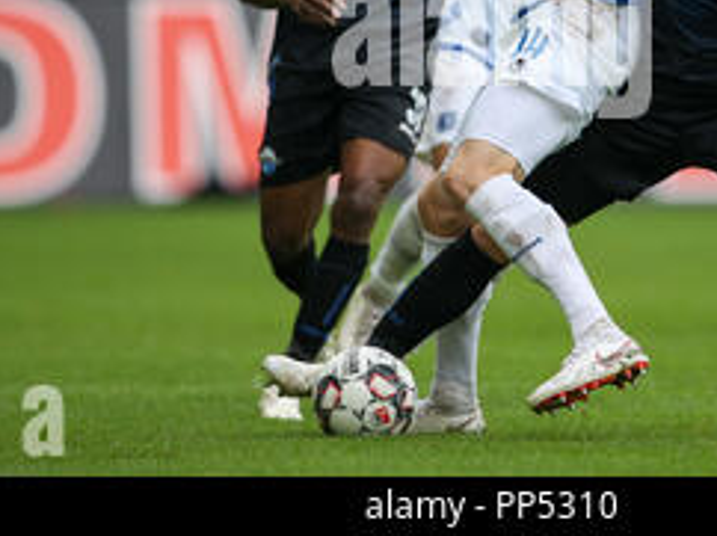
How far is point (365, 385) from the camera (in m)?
12.88
